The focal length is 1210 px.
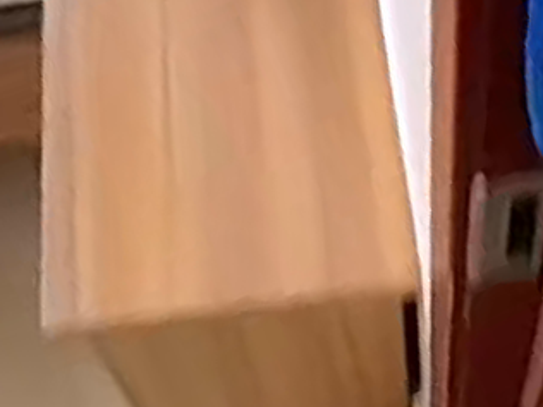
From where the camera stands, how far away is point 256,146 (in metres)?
1.151

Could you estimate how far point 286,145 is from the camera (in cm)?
114.6

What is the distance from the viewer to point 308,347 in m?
1.224

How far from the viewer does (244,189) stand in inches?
44.12

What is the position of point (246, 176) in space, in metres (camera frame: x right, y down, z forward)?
(-0.022, -0.025, 1.131)

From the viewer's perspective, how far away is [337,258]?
3.614 ft

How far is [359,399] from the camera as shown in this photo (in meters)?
1.370

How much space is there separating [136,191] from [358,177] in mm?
204

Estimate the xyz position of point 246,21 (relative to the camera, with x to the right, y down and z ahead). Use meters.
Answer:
(-0.024, -0.181, 1.220)

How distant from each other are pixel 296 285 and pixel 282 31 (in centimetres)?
28.8

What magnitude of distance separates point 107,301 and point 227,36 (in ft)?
1.035

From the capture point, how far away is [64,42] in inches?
48.21

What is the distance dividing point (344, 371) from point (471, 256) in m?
0.711

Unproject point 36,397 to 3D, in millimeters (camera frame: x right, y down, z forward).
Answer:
(-298, 249, 1581)

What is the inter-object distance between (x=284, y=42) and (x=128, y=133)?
18.0 centimetres

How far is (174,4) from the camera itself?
4.056ft

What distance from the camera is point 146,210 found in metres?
1.120
